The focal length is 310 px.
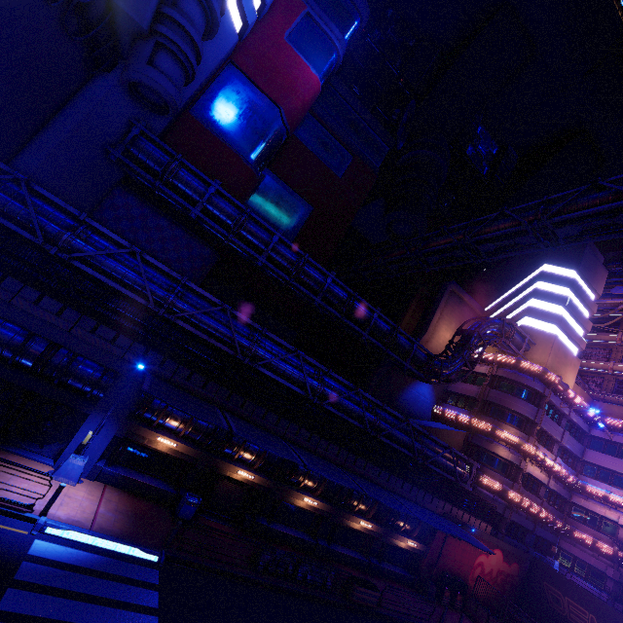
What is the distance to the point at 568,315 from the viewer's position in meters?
36.2

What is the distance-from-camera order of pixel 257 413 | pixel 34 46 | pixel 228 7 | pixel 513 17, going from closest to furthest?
pixel 34 46, pixel 257 413, pixel 228 7, pixel 513 17

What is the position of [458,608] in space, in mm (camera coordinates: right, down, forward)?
(11666, 23524, 24641)

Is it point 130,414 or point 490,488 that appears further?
point 490,488

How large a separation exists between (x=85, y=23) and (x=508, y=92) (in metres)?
66.5

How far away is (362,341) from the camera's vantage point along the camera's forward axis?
1057 inches

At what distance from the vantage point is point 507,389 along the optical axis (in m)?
33.1

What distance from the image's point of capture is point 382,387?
3422cm

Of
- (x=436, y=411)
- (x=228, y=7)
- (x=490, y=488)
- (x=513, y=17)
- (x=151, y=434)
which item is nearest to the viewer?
(x=151, y=434)

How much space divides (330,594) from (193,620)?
9109 mm

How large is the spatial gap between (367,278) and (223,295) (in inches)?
665

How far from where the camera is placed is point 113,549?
12.1m

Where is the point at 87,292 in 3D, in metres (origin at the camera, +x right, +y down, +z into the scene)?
(-11.06, -0.94, 15.35)

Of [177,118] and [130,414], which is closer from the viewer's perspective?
[130,414]

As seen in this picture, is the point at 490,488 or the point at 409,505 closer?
the point at 409,505

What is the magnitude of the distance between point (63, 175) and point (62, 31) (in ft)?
20.3

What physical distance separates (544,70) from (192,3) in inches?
2381

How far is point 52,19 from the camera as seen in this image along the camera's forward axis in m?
12.0

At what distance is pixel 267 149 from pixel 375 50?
40.6 metres

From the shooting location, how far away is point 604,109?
168 ft

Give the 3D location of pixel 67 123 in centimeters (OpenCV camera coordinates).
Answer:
(-1223, -945, 1562)

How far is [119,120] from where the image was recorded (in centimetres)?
1739

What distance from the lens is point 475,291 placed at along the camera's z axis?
44.1 m
